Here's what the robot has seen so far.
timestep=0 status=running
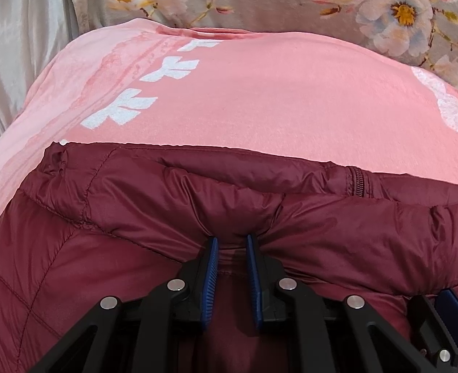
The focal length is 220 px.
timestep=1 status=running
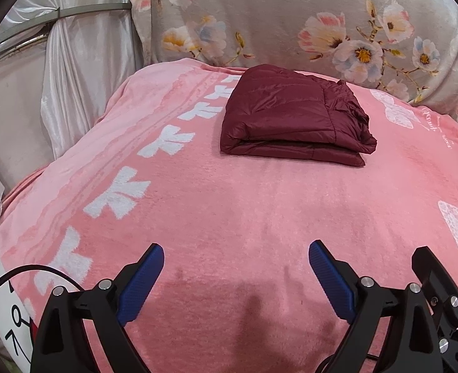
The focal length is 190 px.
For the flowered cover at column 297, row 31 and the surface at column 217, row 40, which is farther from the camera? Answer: The surface at column 217, row 40.
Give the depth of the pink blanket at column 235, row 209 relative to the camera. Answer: Approximately 22.1 centimeters.
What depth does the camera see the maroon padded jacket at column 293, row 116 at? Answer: Approximately 25.8 centimeters.
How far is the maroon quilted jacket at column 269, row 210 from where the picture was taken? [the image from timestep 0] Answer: Approximately 11.5 centimeters.
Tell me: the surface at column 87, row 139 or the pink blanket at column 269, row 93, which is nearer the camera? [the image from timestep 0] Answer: The surface at column 87, row 139.
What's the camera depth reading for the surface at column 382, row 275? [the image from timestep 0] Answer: Approximately 8.5 centimeters.
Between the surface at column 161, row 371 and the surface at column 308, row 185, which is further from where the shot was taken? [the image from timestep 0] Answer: The surface at column 308, row 185.
